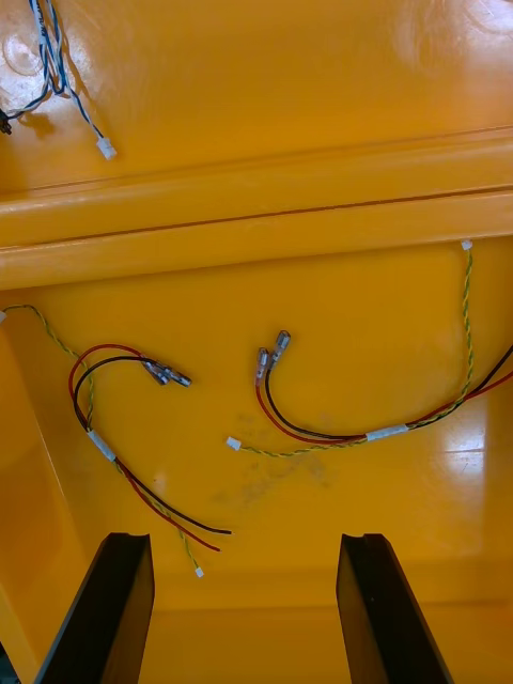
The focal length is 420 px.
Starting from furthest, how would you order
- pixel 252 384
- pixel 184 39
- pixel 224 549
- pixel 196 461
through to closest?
pixel 224 549
pixel 196 461
pixel 252 384
pixel 184 39

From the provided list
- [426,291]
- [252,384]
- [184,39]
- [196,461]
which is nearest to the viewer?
[184,39]

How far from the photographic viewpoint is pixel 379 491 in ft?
0.866

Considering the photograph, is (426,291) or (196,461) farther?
(196,461)

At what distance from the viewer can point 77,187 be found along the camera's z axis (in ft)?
0.643

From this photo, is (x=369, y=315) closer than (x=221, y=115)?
No

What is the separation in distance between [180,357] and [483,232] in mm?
156

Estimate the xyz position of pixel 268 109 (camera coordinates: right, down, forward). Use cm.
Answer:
(1.0, -10.3, 18.7)

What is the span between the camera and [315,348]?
229 mm

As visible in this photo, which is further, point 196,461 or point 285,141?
point 196,461

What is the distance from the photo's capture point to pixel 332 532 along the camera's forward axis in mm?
278

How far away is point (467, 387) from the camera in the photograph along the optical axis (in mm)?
234

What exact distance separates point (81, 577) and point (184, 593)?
0.243 ft

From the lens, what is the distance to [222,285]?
21.8 centimetres

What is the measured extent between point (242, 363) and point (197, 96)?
0.432 feet

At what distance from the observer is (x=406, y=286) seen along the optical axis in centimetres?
21.5

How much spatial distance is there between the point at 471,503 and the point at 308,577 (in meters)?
0.122

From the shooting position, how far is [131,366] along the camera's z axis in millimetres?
237

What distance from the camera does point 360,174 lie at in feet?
0.451

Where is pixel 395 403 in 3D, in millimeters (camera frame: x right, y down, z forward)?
(85, 35, 240)

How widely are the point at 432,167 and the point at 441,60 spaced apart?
0.079 m

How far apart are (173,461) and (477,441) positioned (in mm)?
183

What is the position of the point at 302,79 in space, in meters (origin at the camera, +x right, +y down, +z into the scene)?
(0.024, -0.114, 0.182)
